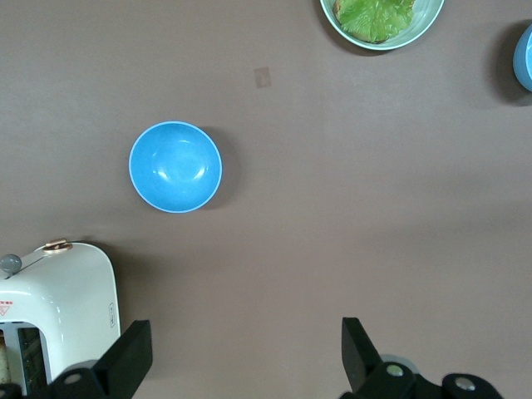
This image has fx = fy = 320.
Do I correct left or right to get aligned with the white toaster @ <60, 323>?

left

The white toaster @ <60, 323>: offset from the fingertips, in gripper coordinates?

left by 10 in; down by 4 in; forward by 9 in

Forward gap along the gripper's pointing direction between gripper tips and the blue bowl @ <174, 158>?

14 in

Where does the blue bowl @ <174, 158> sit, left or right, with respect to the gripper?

left

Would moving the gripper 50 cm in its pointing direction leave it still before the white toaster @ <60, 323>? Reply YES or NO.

NO

